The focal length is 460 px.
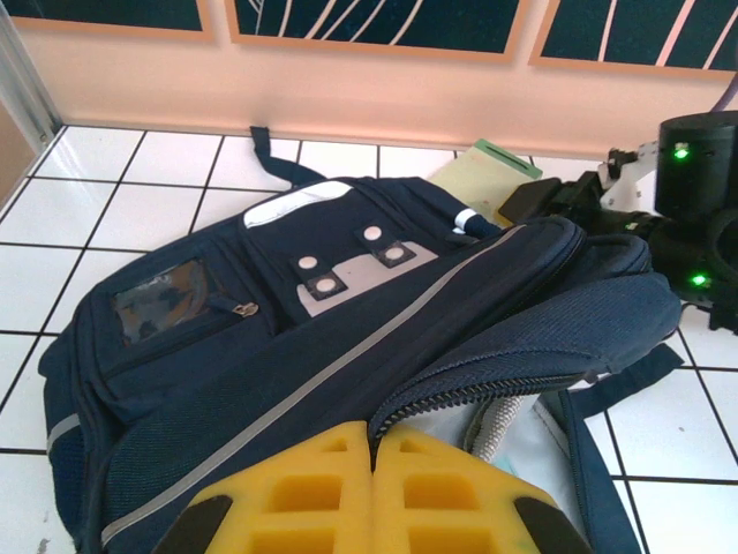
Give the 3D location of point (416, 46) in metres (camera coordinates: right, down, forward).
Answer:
(0.058, -0.270, 0.526)

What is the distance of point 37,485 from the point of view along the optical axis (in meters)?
0.33

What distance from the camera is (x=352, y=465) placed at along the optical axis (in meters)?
0.07

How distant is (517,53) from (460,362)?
0.54m

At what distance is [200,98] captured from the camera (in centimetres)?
58.1

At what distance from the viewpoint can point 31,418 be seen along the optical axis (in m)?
0.36

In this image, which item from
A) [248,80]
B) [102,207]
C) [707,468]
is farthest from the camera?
[248,80]

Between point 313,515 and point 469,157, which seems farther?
point 469,157

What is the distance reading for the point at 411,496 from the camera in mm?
71

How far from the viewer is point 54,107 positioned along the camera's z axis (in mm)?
589

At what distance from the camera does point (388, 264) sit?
39.9cm

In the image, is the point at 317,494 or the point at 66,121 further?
the point at 66,121

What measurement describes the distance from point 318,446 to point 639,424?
0.40 m

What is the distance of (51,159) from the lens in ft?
1.77

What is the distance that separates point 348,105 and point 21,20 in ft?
1.25

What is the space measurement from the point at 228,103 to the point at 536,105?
39.5 centimetres

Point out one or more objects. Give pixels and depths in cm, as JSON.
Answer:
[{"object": "book", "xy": [486, 171], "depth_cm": 54.8}, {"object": "bag", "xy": [346, 289], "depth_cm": 38.1}]

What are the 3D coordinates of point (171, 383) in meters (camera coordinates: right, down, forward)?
(-0.143, 0.076, 0.333)
